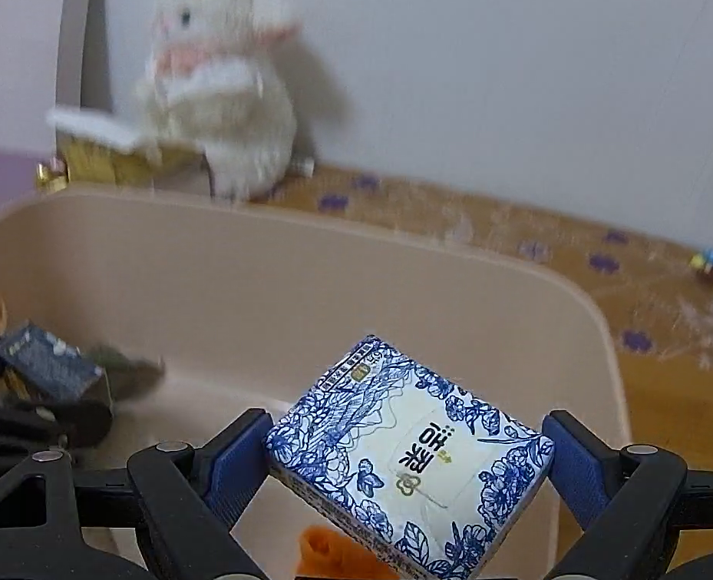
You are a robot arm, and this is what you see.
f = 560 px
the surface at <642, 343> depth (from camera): 0.38 meters
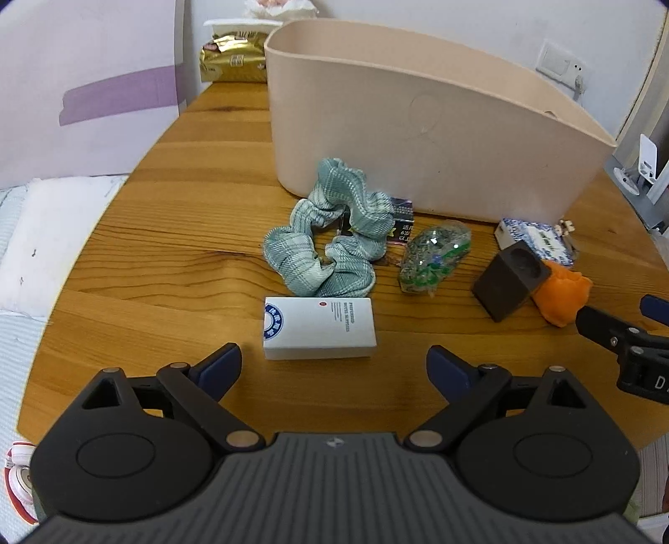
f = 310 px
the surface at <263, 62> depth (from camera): 0.37 meters
